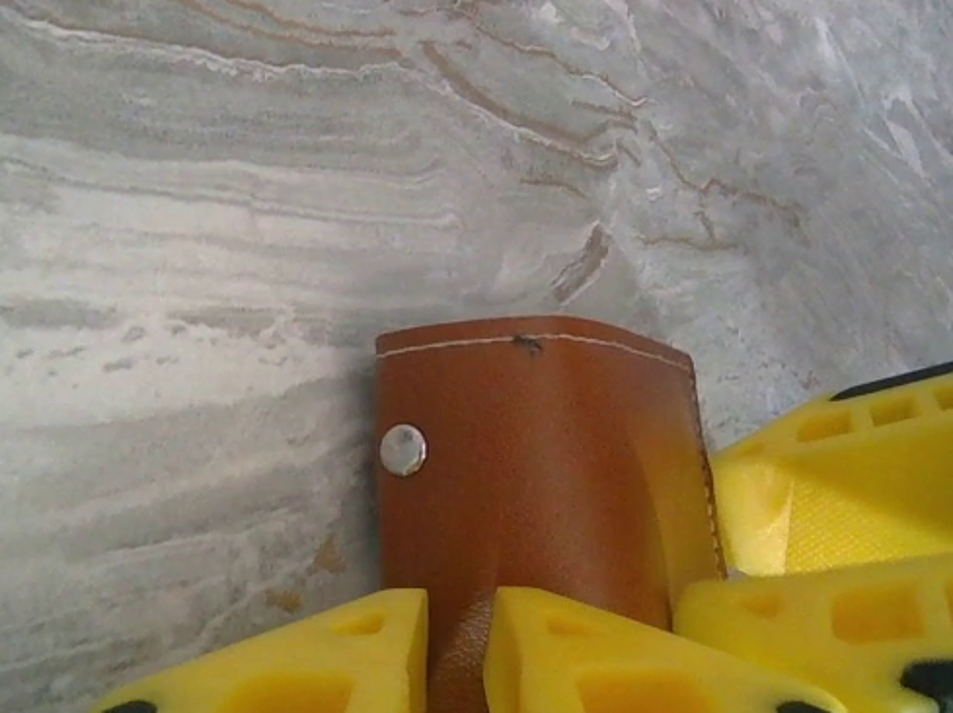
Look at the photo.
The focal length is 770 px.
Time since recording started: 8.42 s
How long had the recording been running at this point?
The recording had been running for 8.42 seconds.

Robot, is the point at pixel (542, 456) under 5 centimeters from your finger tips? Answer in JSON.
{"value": true}

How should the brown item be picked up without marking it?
Grip it gently by its sides with light pressure so the smooth surface isn't scratched or creased.

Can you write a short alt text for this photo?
A stitched brown item with a round metal stud lies on a grey, marble-patterned surface near yellow gripper fingers.

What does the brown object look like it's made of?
Leather or imitation leather

